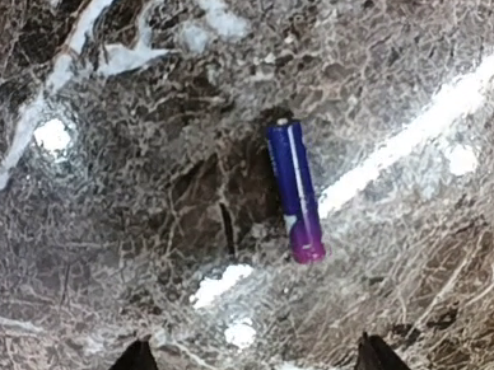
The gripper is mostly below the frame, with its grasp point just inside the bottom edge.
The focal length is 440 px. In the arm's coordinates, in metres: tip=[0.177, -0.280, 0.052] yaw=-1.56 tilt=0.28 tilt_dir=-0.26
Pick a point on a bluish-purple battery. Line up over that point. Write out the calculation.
Bluish-purple battery: at (285, 139)
Where the gripper would land: (246, 279)
Offset right in the picture ≈ 0.011 m
Offset up in the picture ≈ 0.046 m
Picture right, in the arm's axes = (cos(yaw), sin(yaw)) = (cos(-1.56), sin(-1.56)) = (0.011, -1.000)
Picture up, in the arm's axes = (-sin(yaw), cos(yaw)) = (1.000, 0.011)
Move = offset right * picture right + offset up * picture up = 0.011 * (0.011, -1.000) + 0.046 * (1.000, 0.011) = (0.046, -0.010) m
Goal = tip + move = (0.177, -0.280) + (0.046, -0.010) = (0.223, -0.290) m
Distance to move = sqrt(0.046^2 + (-0.010)^2) = 0.047 m
Lined up to begin with (within 0.02 m)? 0.047 >= 0.02, so no
